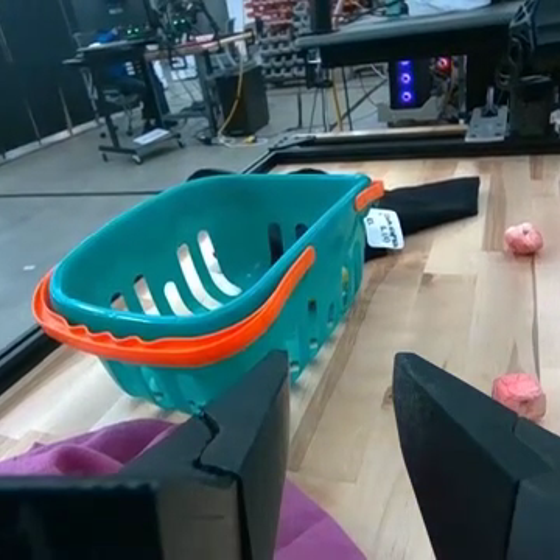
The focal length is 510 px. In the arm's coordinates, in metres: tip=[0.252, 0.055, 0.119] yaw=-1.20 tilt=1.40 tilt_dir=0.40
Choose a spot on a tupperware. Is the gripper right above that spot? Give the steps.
Tupperware: at (199, 288)
Where the gripper would land: below the image
Error right in the image: about -0.113 m
Error up in the image: about 0.275 m
Image right, in the arm's axes = (cos(yaw), sin(yaw)) = (cos(-1.20), sin(-1.20)) = (0.362, -0.932)
Image up, in the arm's axes = (-sin(yaw), cos(yaw)) = (0.932, 0.362)
Move = error right * image right + error up * image up = -0.113 * (0.362, -0.932) + 0.275 * (0.932, 0.362) = (0.215, 0.205) m
New position = tip + move = (0.252, 0.055) + (0.215, 0.205) = (0.467, 0.260) m
Distance to move = sqrt(0.215^2 + 0.205^2) = 0.297 m
Lined up (within 0.02 m)? 0.297 >= 0.02, so no
